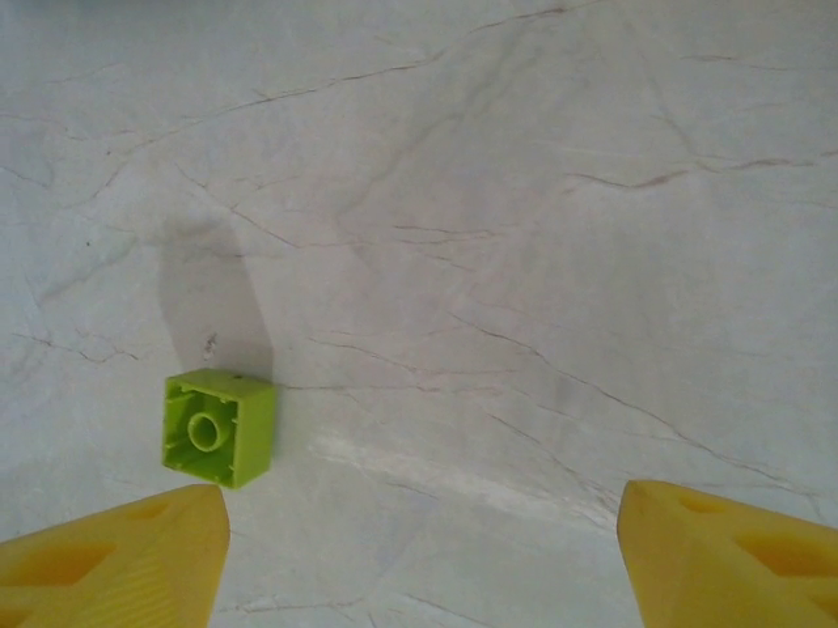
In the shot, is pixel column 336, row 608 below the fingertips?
yes
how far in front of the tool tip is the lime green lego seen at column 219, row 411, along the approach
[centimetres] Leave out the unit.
7.1
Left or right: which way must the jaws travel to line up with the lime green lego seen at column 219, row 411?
left
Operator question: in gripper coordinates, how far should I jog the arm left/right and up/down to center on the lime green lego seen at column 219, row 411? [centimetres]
left 6.6; down 3.2
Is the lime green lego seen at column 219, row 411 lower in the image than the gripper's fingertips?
no
